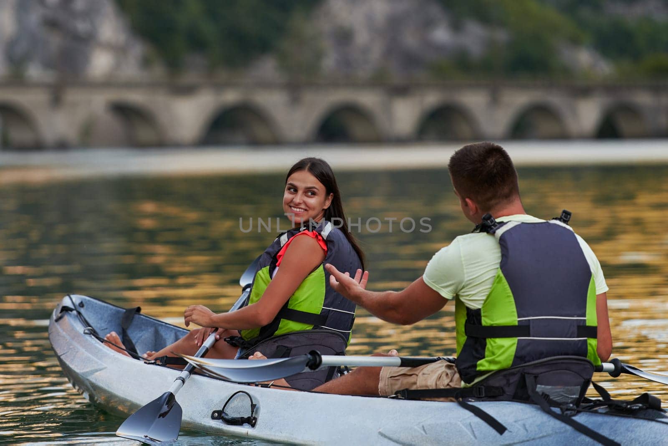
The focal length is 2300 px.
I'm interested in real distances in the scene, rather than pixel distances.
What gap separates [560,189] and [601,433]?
132 ft

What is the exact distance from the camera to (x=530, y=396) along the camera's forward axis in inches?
383

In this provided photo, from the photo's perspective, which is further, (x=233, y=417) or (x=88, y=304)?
(x=88, y=304)

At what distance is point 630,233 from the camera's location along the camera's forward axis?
32.2 m

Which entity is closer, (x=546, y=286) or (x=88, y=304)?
(x=546, y=286)

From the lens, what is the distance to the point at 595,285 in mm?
9953

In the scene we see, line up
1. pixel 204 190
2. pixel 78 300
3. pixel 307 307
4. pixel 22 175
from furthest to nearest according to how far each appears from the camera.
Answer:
pixel 22 175, pixel 204 190, pixel 78 300, pixel 307 307

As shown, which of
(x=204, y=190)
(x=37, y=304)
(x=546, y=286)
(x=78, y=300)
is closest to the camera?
(x=546, y=286)

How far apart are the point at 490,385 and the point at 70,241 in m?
23.3

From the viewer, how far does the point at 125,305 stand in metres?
21.3

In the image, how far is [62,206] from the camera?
4509 cm

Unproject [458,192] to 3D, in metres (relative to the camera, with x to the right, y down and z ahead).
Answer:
(0.53, -0.13, 9.76)

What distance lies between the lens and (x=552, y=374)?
970cm

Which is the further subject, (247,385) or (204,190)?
(204,190)

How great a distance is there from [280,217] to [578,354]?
2877 centimetres

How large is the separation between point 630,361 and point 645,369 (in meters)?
0.59

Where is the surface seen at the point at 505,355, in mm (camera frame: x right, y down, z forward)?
(717, 552, 9594)

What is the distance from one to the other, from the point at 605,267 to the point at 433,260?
52.2 ft

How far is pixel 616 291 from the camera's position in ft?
71.8

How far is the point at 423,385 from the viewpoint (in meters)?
10.5

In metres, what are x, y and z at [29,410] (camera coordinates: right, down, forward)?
(-1.85, 1.14, 13.93)

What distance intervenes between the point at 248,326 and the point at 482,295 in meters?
2.22

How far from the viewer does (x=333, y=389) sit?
1110 centimetres
